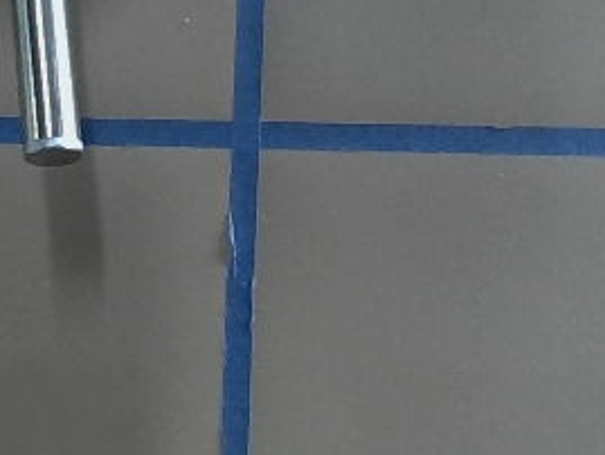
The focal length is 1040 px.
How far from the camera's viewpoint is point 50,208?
14.59 inches

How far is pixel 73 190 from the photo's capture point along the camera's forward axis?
37.1 centimetres

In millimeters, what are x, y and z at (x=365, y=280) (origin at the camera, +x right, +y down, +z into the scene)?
(22, 19, 372)

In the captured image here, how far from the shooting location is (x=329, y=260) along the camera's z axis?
37.2 cm

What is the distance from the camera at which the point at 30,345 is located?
1.198ft

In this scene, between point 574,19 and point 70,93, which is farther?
point 574,19

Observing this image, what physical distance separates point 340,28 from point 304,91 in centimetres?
2.6

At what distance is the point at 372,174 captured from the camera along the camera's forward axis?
0.376 metres

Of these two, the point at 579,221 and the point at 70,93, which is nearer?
the point at 70,93

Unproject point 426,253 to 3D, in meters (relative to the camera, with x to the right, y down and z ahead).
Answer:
(0.043, 0.009, 0.374)

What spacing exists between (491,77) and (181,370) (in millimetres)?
152

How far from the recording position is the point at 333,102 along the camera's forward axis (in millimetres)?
378

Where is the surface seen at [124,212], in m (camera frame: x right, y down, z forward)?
(-0.064, -0.005, 0.371)

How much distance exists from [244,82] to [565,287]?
13.5 cm

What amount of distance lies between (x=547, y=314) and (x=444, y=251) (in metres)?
0.042

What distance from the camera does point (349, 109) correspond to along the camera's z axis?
378 mm

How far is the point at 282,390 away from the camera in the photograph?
14.46 inches

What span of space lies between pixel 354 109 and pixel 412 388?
0.101m

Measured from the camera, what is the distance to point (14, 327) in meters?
0.366

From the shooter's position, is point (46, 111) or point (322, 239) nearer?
point (46, 111)
